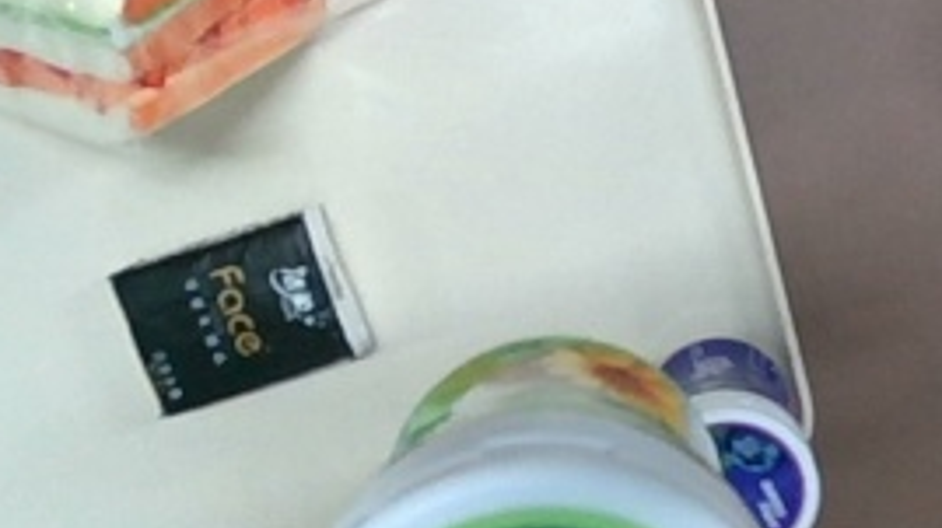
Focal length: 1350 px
the black packet at (239,309) physical width: 7.2 centimeters
closer to viewer the sandwich at (145,5) vs the black packet at (239,309): the sandwich
